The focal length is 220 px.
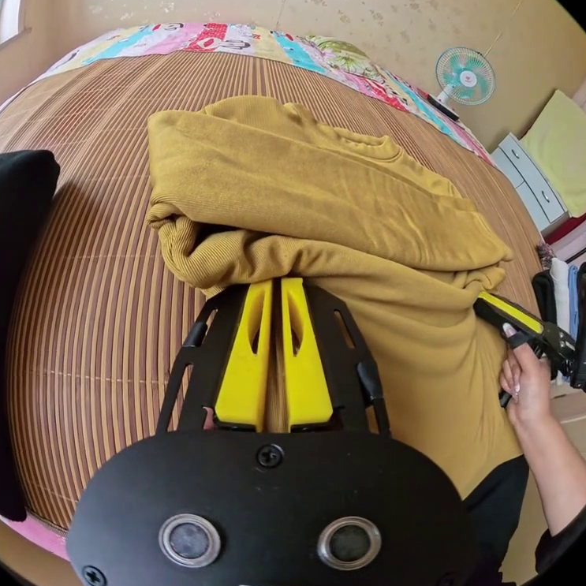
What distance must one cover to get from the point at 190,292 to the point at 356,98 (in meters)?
0.78

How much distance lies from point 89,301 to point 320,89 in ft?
2.40

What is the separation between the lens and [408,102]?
797 mm

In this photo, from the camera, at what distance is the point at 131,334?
15.2cm

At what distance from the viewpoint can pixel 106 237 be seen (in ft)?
0.56

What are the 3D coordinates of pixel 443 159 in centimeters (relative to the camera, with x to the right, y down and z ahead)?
(51.4, -43.6, 56.6)

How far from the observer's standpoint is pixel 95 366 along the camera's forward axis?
132 millimetres

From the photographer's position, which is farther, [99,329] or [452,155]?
[452,155]

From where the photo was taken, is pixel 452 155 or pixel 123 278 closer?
pixel 123 278

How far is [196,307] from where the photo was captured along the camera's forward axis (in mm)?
176

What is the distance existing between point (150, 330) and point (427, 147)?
2.793 feet

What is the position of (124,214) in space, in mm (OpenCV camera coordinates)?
(-178, -83, 184)

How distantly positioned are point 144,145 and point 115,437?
1.129 feet

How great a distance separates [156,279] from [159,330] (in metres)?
0.05

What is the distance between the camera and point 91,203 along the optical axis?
17.5 centimetres

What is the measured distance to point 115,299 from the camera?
0.512ft

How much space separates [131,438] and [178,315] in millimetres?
111

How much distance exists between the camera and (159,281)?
175 mm

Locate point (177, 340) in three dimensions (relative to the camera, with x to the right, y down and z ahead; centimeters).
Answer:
(-9.3, 3.9, 16.3)

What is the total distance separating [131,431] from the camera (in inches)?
4.88
